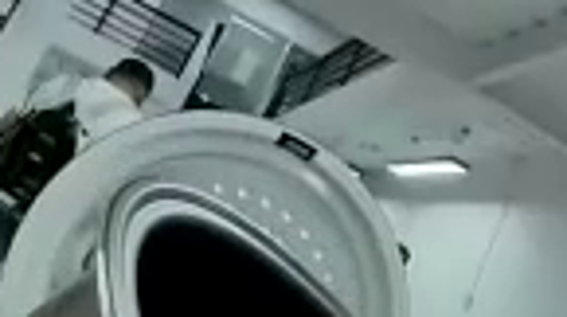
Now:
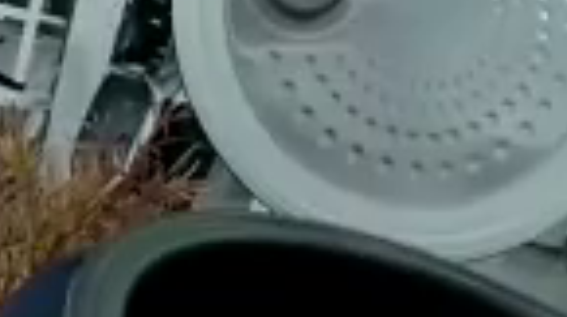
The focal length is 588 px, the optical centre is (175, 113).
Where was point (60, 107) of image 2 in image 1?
out of view
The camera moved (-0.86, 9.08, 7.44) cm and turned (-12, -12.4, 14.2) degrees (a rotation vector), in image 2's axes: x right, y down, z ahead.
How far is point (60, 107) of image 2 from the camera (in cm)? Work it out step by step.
In image 1: out of view, so can't triangulate
Depth by eye ≈ 307.6 cm
